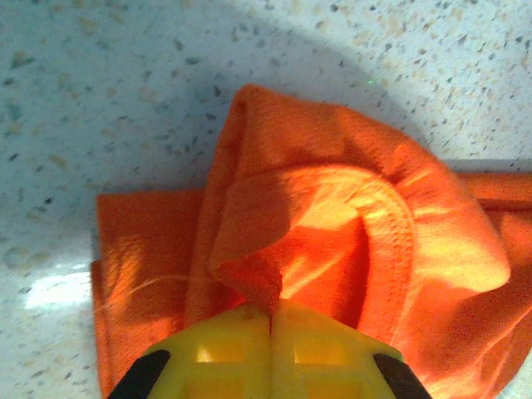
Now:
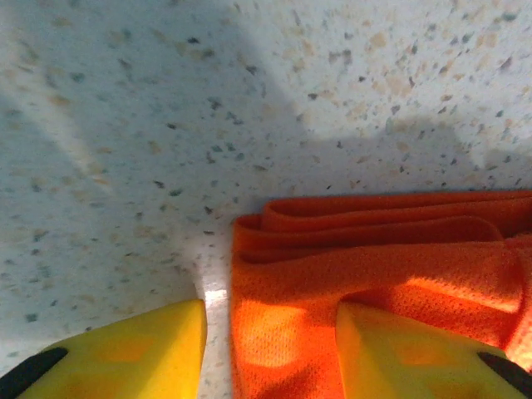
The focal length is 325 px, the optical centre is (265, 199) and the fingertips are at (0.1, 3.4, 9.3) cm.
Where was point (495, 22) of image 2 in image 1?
[464, 0]
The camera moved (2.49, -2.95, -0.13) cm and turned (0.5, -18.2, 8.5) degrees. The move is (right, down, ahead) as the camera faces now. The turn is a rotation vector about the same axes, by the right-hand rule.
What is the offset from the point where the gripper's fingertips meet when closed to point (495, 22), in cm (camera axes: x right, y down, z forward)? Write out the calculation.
Match in image 1: (464, 0)
Lens distortion: small
With the camera's turn undone = (464, 0) rotated by (-0.5, 18.2, -8.5) degrees = (598, -97)
Disparity in y = -97 − 22 = -119 px
Pixels from centre = -97 − 199 = -296 px
Depth = (focal length × move down − pixels from centre × move ahead) ÷ disparity = (325 × (-2.95) − (-296) × (-0.13)) ÷ (-119) = (-958.75 − 38.48) ÷ (-119) = -997.23 ÷ (-119) = 8.4 cm
Right of the camera = (x − centre x) × depth ÷ focal length = (495 − 265) × 8.4 ÷ 325 = 5.9 cm
Down from the camera = (y − centre y) × depth ÷ focal length = (22 − 199) × 8.4 ÷ 325 = -4.6 cm
From the fingertips = (right, down, depth) − fingertips = (5.9, -4.6, 8.4) − (0.1, 3.4, 9.3) = (5.8, -8.0, -0.9) cm
Between the fingers? no
